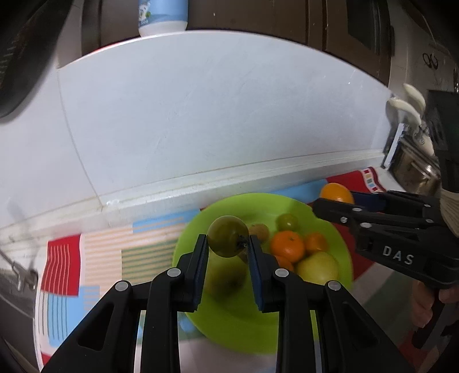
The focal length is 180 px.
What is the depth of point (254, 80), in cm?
17.8
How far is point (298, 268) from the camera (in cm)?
16.2
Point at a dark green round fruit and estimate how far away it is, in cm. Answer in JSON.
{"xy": [226, 239], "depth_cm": 10.9}
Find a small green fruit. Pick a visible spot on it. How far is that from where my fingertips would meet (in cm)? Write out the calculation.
Where the fingertips would meet: pixel (227, 240), depth ≈ 13.1 cm
Small green fruit: pixel (287, 222), depth ≈ 21.9 cm
Forward = object depth − fingertip depth = 21.9 − 13.1 = 8.8 cm
Right of the fingertips ≈ 7.8 cm
Down from the fingertips ≈ 0.1 cm
Total distance = √(forward² + right² + down²) = √(8.8² + 7.8² + 0.1²) = 11.8 cm
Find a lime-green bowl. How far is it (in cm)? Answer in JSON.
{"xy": [230, 324], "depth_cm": 13.7}
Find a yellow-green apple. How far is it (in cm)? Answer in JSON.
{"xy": [317, 266], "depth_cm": 14.7}
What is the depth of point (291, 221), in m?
0.219
